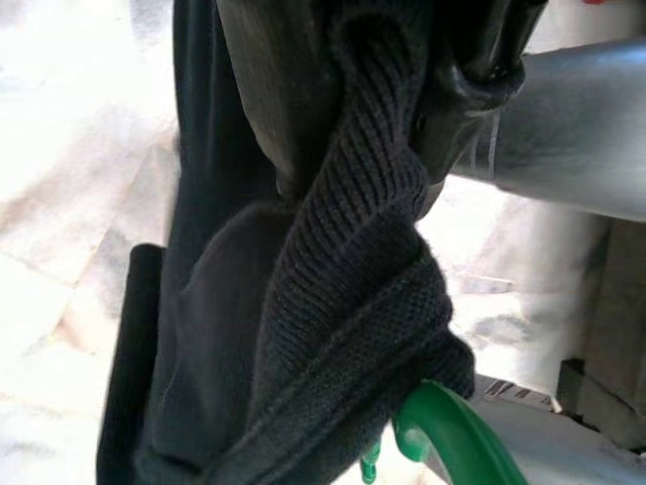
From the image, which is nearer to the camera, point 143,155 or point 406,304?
point 406,304

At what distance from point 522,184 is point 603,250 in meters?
0.869

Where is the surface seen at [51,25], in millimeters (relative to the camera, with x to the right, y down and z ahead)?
(-406, -334, 592)

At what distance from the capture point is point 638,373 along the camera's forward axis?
0.817 metres

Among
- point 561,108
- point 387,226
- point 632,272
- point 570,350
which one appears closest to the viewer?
point 387,226

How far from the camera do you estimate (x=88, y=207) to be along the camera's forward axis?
67.9 centimetres

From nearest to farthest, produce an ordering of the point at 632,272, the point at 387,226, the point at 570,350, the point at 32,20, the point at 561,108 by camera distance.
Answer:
the point at 387,226
the point at 561,108
the point at 32,20
the point at 632,272
the point at 570,350

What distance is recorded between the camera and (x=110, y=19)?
606 mm

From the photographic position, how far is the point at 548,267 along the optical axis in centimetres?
90.9

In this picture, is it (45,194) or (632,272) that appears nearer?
(45,194)

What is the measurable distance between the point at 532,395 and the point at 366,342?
12.66 inches

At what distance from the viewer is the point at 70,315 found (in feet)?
2.380

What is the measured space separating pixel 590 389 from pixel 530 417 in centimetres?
82.5

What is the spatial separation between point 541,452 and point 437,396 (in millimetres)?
253

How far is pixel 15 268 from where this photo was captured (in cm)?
68.2

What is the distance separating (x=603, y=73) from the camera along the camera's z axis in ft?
0.664

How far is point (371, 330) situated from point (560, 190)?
213 mm

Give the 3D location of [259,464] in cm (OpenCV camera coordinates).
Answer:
(-1.1, 3.9, 7.2)

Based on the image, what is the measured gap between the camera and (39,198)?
659 millimetres

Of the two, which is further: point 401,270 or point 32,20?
point 32,20

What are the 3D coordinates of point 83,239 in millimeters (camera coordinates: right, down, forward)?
(-420, -16, 693)

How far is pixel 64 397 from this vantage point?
769 mm

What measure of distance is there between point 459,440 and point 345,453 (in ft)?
0.063
